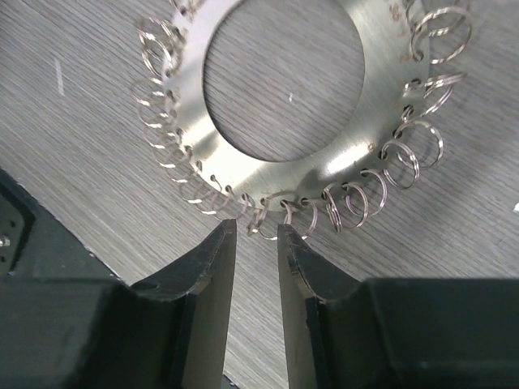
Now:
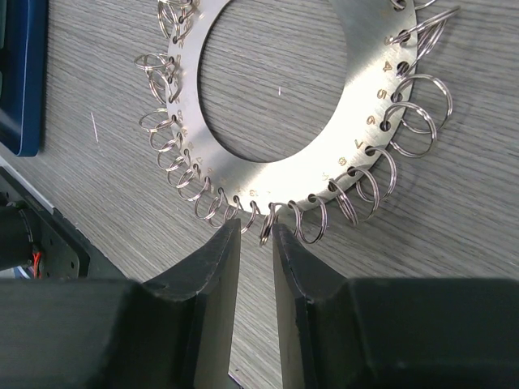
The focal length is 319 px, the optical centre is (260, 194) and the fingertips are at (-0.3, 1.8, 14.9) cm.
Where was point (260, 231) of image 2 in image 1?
[248, 223]
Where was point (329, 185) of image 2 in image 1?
[323, 194]
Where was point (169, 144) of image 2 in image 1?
[158, 120]
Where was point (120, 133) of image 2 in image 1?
[95, 93]
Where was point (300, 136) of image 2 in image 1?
[303, 145]
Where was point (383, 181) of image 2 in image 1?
[370, 199]
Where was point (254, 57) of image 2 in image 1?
[270, 57]
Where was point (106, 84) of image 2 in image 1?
[82, 33]
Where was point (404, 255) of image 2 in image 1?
[375, 261]
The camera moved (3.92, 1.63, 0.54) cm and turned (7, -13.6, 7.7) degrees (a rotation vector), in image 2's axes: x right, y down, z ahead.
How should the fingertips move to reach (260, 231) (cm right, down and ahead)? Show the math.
Match in image 1: (248, 223)
Lens distortion: small
Corrected for the turn = (248, 223) rotated by (-7, 13.6, -7.7) degrees = (332, 260)
Shift in x = 332 - 260 = 72 px
Pixels from centre = 332 - 260 = 72 px
Depth = (focal length * move right - pixels from centre * move ahead) / shift = (319 * 3.92 - 72 * 0.54) / 72 = (1250.48 - 38.88) / 72 = 1211.6 / 72 = 16.8 cm
Right of the camera = (x - centre x) * depth / focal length = (260 - 260) * 16.8 / 319 = 0.0 cm
Down from the camera = (y - centre y) * depth / focal length = (231 - 194) * 16.8 / 319 = 1.9 cm
From the fingertips = (right, down, depth) - fingertips = (0.0, 1.9, 16.8) - (-0.3, 1.8, 14.9) = (0.3, 0.1, 1.9) cm
Is that point where the fingertips would close? maybe
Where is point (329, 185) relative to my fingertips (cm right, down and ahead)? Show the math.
Match in image 1: (323, 194)
Lens distortion: small
Corrected for the turn = (323, 194) rotated by (-7, 13.6, -7.7) degrees = (410, 220)
Shift in x = 410 - 329 = 81 px
Pixels from centre = 410 - 260 = 150 px
Depth = (focal length * move right - pixels from centre * move ahead) / shift = (319 * 3.92 - 150 * 0.54) / 81 = (1250.48 - 81) / 81 = 1169.48 / 81 = 14.4 cm
Right of the camera = (x - centre x) * depth / focal length = (329 - 260) * 14.4 / 319 = 3.1 cm
Down from the camera = (y - centre y) * depth / focal length = (185 - 194) * 14.4 / 319 = -0.4 cm
From the fingertips = (right, down, depth) - fingertips = (3.1, -0.4, 14.4) - (-0.3, 1.8, 14.9) = (3.4, -2.2, -0.5) cm
Is that point where the fingertips would close? no
